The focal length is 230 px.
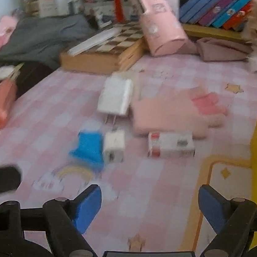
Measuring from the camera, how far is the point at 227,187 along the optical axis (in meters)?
0.231

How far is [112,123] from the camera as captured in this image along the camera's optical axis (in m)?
0.336

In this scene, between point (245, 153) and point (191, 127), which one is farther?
point (191, 127)

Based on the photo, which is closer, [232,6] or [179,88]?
[179,88]

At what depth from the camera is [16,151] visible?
0.303 metres

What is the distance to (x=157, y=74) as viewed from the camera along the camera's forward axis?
1.468ft

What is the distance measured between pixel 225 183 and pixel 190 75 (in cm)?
25.7

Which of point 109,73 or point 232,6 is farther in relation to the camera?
point 232,6

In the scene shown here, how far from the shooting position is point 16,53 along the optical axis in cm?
53.3

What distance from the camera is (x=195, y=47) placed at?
50.7cm

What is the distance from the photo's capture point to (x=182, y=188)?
0.238m

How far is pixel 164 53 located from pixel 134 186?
36.2cm

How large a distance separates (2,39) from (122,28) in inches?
14.87

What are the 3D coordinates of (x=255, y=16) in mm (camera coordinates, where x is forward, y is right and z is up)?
(392, 264, 243)

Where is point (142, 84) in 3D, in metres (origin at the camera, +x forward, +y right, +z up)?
(0.416, 0.025, 0.080)

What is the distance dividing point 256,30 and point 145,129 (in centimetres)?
34.4

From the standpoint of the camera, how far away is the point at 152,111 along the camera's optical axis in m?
0.311
